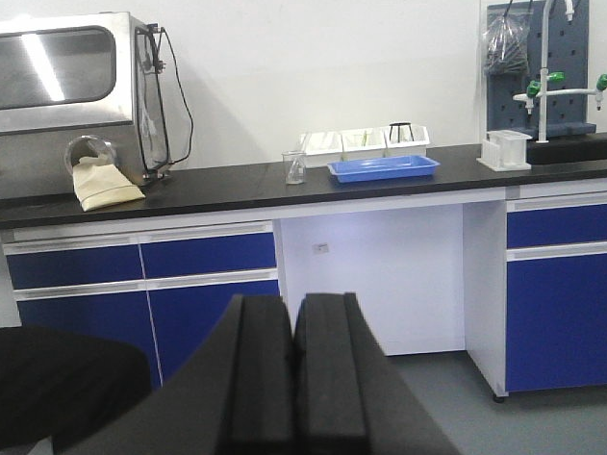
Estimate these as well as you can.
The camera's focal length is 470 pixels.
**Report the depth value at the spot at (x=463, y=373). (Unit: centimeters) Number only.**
173.5

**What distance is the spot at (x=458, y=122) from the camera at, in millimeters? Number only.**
1965

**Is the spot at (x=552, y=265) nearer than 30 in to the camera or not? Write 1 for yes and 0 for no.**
0

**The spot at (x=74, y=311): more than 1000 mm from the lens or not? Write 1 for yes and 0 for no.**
1

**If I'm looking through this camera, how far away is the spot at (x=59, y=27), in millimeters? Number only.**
1477

